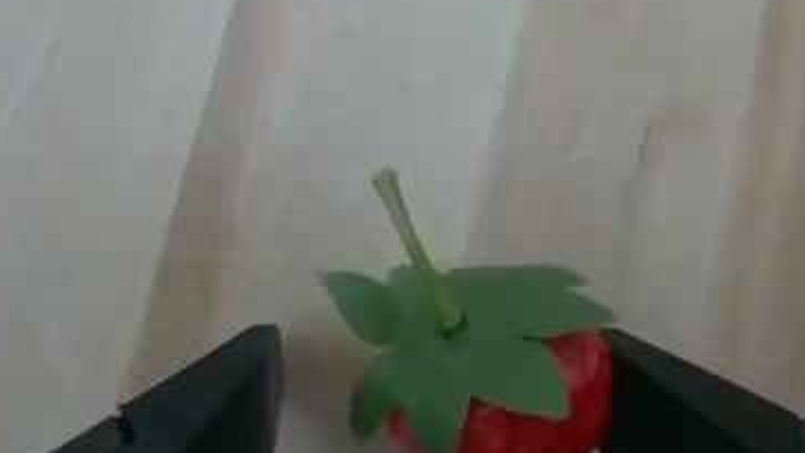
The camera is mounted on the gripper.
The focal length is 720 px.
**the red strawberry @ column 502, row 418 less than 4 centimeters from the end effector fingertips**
yes

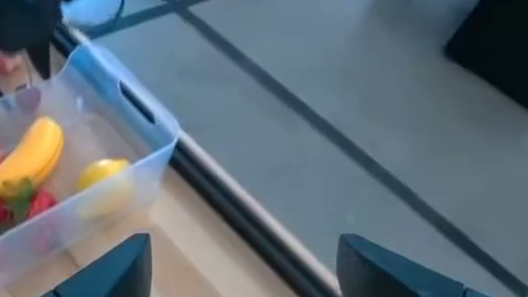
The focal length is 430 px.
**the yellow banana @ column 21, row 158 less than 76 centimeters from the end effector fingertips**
yes

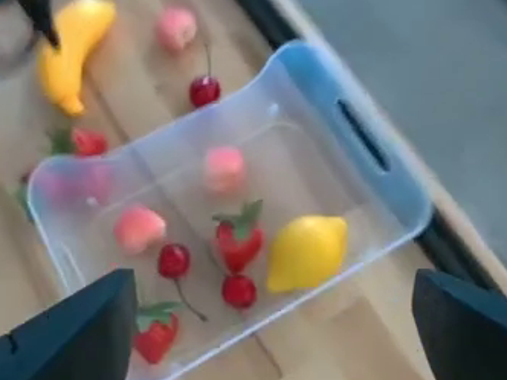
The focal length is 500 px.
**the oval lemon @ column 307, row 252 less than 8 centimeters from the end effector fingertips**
no

